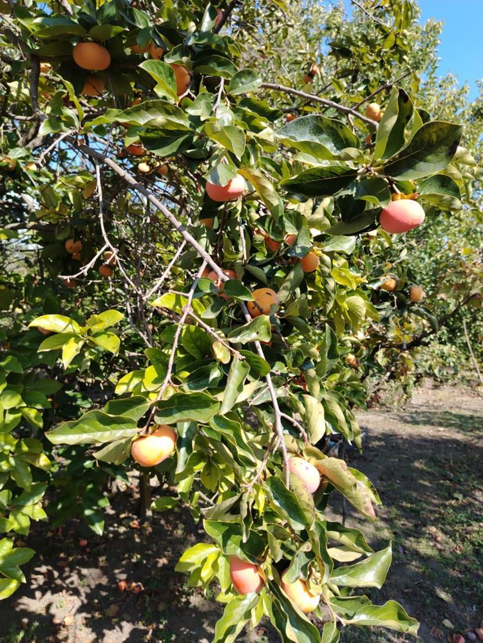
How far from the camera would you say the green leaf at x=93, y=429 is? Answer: 69.0 cm
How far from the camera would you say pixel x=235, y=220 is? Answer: 103.2 cm
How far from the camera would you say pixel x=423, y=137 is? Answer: 68.9 cm
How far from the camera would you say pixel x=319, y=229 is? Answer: 96.8 cm
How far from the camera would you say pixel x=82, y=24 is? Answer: 102.6 cm
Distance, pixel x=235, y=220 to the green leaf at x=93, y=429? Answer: 51.7 cm
